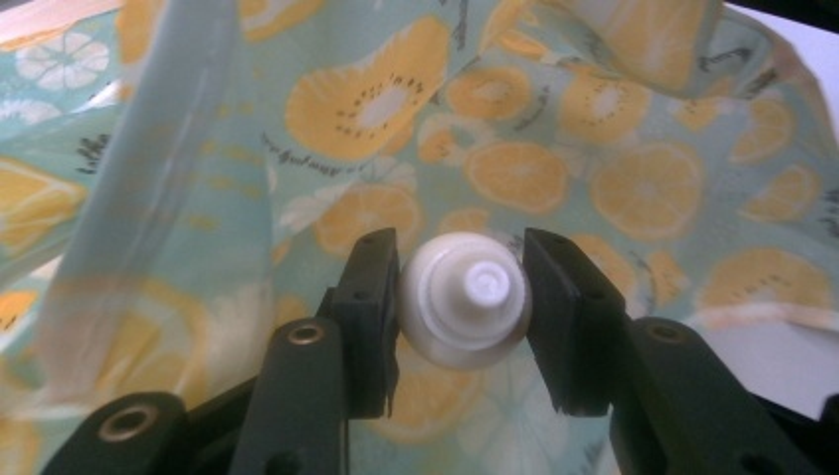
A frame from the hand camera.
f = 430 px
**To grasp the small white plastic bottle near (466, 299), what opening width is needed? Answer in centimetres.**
Roughly 2.7 cm.

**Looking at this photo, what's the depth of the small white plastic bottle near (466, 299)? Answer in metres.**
Approximately 0.082 m.

